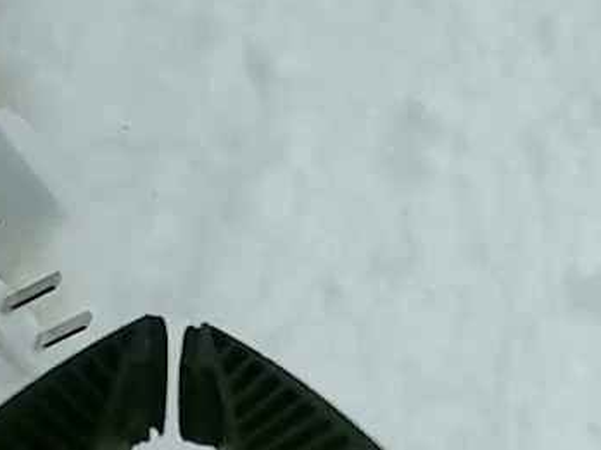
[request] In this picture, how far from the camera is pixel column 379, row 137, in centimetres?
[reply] 19.9 centimetres
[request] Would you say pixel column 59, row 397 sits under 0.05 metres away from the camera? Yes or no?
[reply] no
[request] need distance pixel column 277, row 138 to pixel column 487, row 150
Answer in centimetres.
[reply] 5.3 centimetres
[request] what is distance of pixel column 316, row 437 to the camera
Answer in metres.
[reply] 0.106 metres
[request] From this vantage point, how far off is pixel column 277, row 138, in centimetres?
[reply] 19.5 centimetres
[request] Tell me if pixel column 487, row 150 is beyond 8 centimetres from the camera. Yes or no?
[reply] yes
